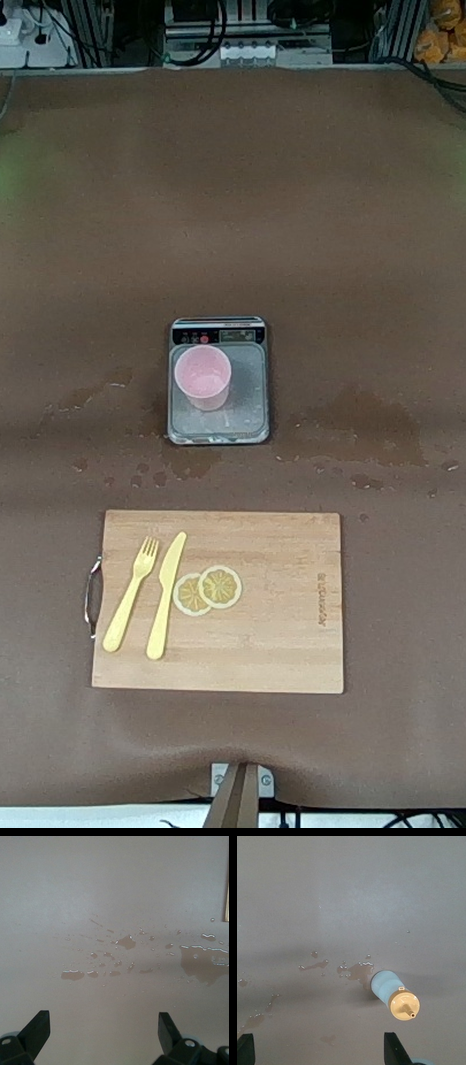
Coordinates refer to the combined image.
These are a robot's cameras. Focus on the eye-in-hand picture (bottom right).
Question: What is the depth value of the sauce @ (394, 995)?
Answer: 0.406 m.

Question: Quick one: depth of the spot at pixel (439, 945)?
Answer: 0.557 m.

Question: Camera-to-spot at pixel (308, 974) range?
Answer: 0.537 m.

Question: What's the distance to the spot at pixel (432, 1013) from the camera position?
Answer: 0.576 m.

